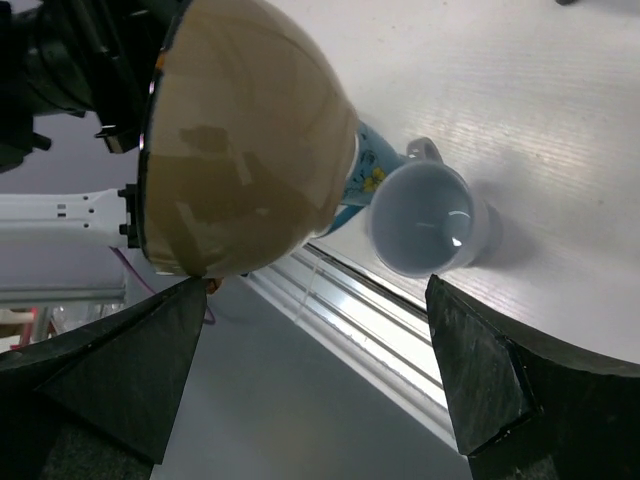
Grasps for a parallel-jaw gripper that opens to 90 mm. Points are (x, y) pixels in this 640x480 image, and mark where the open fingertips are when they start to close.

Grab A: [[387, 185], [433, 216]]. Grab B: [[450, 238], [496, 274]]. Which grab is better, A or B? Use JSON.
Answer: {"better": "B", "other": "blocked"}

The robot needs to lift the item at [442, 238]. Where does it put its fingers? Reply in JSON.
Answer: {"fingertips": [[432, 290], [491, 184]]}

